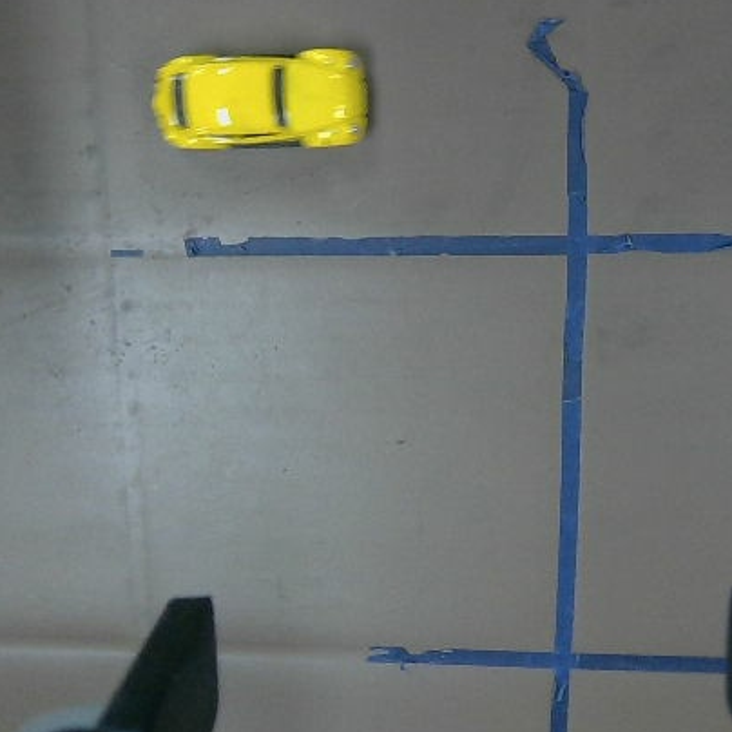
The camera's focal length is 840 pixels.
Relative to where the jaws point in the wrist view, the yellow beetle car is 13.6 centimeters up.
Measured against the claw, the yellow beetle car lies left.
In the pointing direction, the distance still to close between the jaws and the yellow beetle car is 27.7 centimeters.
